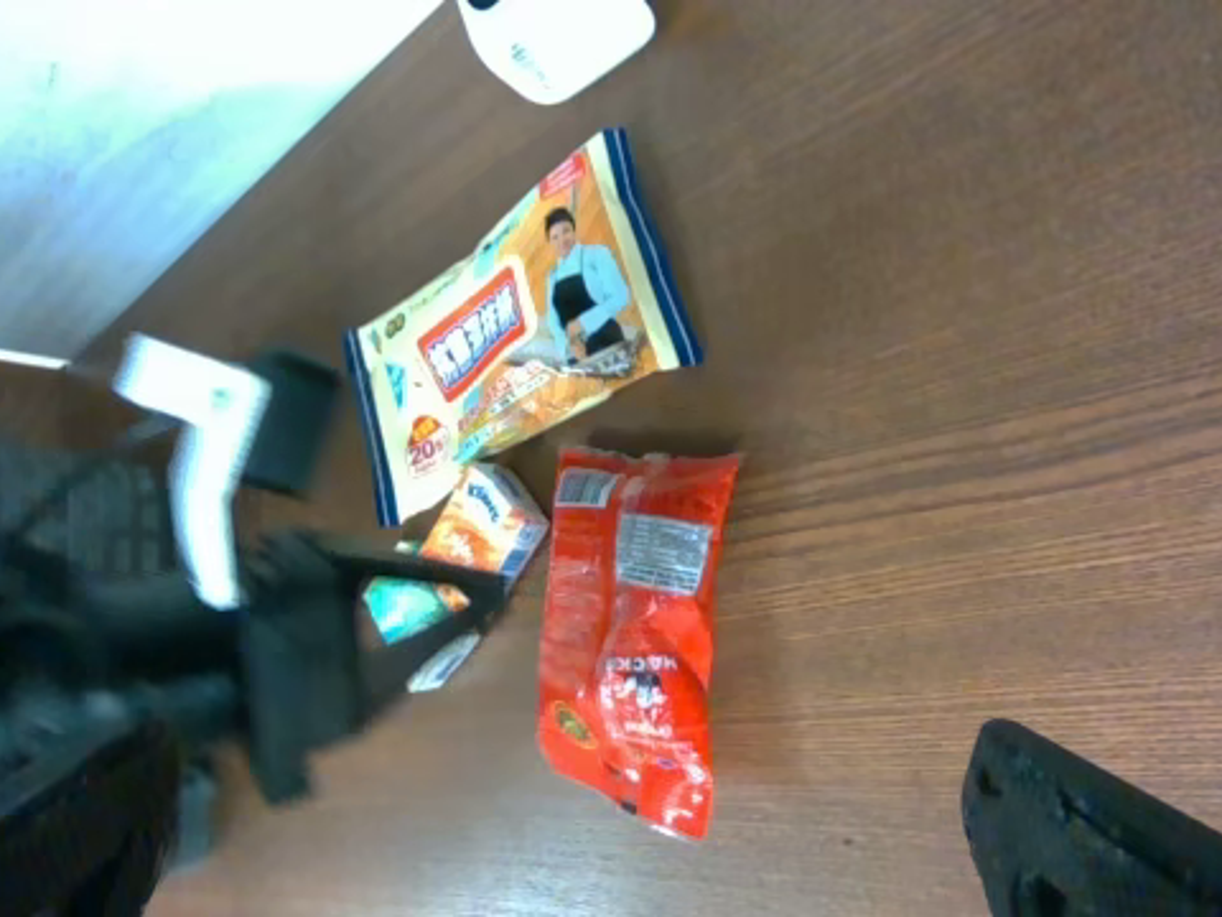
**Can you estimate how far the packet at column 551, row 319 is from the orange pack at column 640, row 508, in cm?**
11.3 centimetres

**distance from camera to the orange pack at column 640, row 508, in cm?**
36.6 centimetres

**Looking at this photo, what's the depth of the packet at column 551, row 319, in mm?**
419 millimetres

